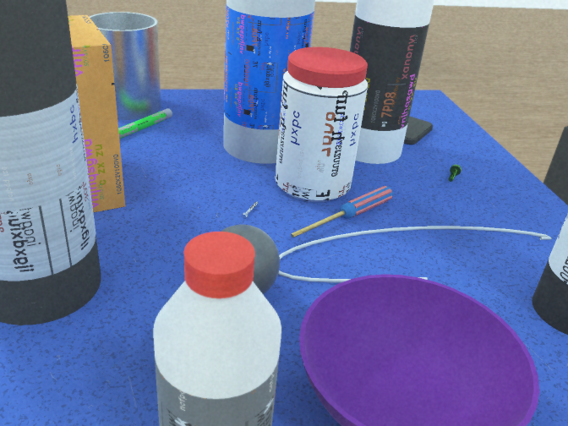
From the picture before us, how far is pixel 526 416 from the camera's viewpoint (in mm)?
301

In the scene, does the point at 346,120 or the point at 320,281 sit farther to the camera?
the point at 346,120

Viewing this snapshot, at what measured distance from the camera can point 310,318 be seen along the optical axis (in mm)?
353

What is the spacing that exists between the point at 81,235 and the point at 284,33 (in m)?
0.281

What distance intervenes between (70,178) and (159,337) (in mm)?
153

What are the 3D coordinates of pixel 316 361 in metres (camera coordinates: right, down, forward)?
(0.020, 0.092, 0.349)

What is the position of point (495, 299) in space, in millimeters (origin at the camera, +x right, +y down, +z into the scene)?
(168, 69, 450)

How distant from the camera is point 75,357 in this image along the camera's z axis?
0.366 metres

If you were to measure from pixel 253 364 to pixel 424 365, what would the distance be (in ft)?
0.584

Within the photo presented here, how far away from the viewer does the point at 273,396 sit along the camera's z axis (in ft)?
0.905

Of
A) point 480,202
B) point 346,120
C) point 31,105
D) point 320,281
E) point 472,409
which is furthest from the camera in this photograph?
point 480,202

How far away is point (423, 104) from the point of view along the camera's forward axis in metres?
0.794

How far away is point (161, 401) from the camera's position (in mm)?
266

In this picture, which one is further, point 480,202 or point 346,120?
point 480,202

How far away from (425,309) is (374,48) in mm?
289

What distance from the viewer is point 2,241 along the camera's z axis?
0.346 meters

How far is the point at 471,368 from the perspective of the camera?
1.205 ft
